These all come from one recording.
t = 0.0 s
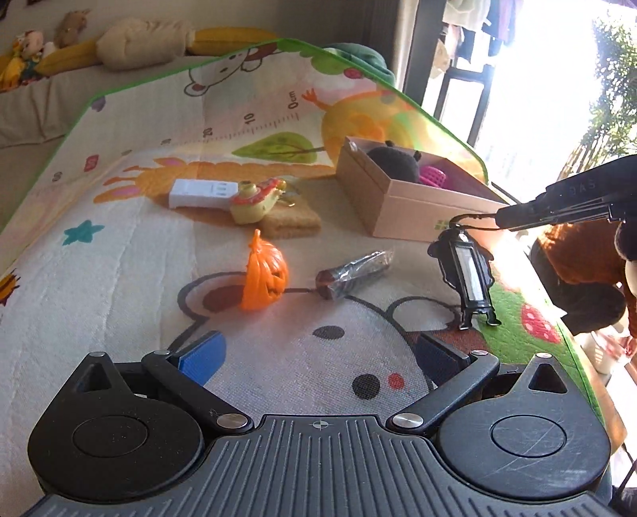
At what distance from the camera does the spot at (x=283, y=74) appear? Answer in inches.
23.2
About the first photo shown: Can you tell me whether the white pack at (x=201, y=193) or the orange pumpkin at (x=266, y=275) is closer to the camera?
orange pumpkin
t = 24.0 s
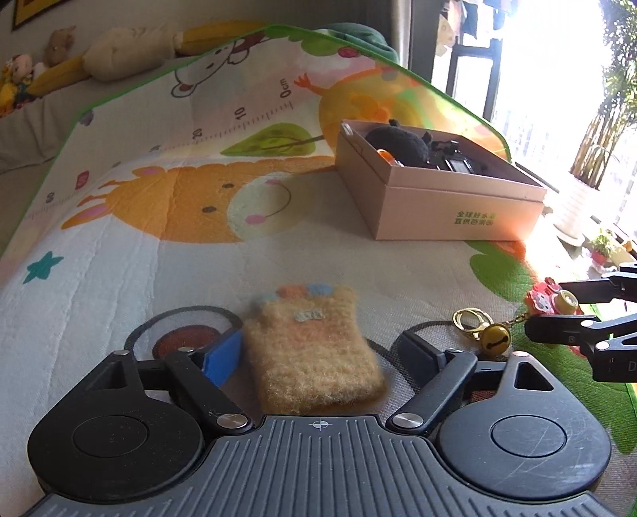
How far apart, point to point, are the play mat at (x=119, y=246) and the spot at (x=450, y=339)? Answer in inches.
10.6
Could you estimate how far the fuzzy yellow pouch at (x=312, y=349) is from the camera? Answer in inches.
5.4
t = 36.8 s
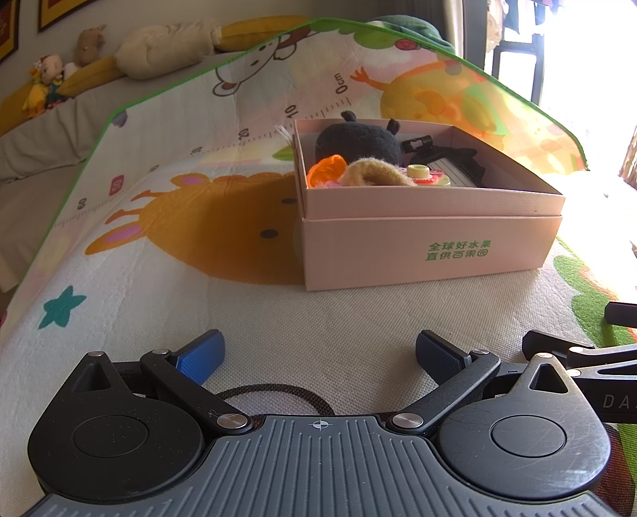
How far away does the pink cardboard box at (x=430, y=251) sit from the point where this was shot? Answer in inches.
6.9
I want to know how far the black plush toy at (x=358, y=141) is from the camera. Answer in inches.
10.2
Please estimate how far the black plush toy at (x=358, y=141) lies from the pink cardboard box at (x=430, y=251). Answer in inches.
5.4
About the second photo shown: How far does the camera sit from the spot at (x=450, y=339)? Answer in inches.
6.8
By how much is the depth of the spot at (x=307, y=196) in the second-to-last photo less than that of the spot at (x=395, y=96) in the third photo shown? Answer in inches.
4.2
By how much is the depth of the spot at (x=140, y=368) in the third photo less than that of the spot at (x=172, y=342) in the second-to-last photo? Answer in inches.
2.9
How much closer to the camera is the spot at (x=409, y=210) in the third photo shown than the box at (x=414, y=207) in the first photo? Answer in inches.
5.9
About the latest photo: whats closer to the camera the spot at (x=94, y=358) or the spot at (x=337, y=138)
spot at (x=94, y=358)
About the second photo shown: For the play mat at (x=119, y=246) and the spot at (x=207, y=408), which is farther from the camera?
play mat at (x=119, y=246)
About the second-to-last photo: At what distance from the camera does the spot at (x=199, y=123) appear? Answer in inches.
21.9
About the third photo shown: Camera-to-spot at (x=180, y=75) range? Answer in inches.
32.0
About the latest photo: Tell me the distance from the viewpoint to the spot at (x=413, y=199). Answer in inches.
6.1
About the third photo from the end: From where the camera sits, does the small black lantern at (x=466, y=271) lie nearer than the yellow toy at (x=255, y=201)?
Yes
